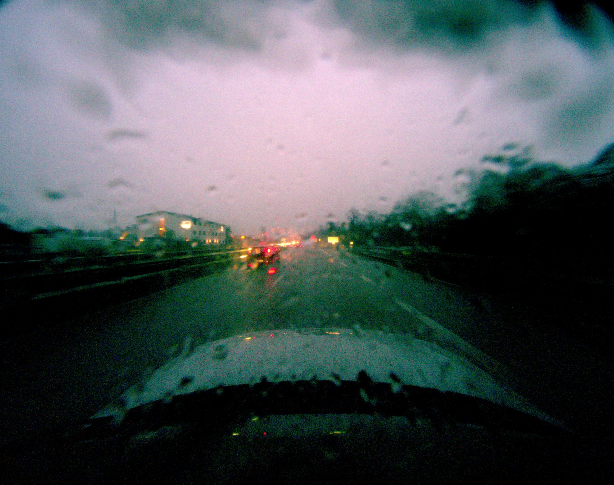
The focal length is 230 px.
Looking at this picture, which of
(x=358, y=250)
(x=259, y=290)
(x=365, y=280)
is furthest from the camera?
(x=358, y=250)

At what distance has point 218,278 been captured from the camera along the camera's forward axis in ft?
33.2

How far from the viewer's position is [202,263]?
13763 millimetres

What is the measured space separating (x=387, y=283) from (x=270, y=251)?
679 cm

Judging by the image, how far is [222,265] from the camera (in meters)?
15.2

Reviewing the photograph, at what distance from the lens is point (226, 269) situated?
12.0 m

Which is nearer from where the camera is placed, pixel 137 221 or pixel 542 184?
pixel 542 184

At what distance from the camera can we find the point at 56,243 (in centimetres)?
3245

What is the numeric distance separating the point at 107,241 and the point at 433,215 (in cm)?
5040

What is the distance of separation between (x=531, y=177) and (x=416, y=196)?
1435 centimetres

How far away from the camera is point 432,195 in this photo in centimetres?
3710

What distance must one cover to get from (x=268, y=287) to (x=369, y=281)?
3.92 meters

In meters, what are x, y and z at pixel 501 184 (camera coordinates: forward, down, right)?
(22.47, -5.52, 18.64)

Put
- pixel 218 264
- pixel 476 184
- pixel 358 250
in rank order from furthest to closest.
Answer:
pixel 358 250 → pixel 476 184 → pixel 218 264

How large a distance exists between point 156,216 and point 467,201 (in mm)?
75644

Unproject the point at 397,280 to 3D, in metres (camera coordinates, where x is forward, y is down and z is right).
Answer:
(9.31, 1.56, 3.51)

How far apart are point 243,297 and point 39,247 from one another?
32997 millimetres

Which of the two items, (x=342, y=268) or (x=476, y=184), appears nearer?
(x=476, y=184)

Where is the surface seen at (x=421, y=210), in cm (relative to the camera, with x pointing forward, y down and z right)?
(3223, -426, 1549)

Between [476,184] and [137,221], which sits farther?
[137,221]

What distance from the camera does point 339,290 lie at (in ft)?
23.7

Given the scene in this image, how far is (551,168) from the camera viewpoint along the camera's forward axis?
1773 cm

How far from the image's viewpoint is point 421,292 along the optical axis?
23.6 feet
